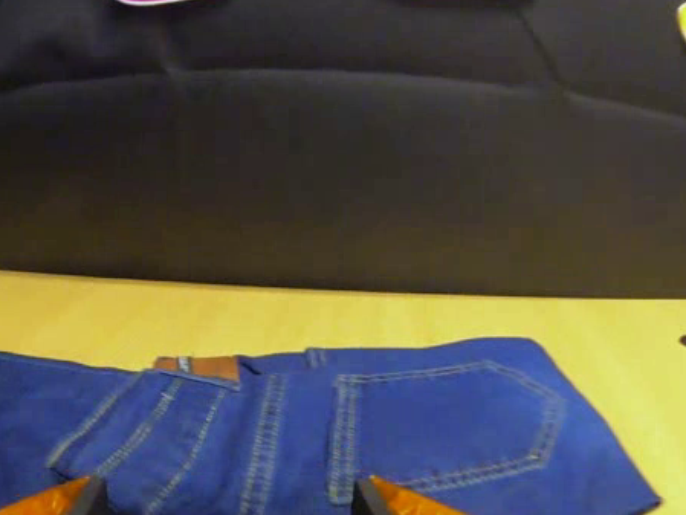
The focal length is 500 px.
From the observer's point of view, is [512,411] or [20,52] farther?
[20,52]

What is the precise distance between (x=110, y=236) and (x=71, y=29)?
0.835ft

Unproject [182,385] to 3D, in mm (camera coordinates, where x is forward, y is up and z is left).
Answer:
(276, -89, 95)

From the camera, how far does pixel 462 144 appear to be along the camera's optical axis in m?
0.412

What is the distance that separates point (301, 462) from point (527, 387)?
0.142 meters

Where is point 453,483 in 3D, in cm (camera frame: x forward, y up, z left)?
(20.5, -11.8, -5.8)

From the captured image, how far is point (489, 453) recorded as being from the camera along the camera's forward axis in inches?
8.74

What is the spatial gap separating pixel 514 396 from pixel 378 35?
1.031 feet

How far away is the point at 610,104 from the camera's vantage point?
0.378 metres

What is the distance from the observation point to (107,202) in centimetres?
46.1

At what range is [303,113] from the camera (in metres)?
0.403

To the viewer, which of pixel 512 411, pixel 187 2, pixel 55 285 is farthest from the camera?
pixel 55 285

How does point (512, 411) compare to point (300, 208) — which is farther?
point (300, 208)

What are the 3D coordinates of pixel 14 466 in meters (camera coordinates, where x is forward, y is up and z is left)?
(0.202, -0.135, 0.175)

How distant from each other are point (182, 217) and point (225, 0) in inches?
9.61

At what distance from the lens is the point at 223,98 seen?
39.7 centimetres

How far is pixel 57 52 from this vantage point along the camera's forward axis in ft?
1.207

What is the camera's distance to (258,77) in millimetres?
386

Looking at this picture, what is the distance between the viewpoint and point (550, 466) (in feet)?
0.687

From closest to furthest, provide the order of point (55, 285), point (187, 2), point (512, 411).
point (512, 411) → point (187, 2) → point (55, 285)

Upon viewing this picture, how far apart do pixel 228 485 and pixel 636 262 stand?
0.465 meters

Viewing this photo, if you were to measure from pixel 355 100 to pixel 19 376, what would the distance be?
1.201 feet

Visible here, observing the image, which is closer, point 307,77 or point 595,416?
point 595,416
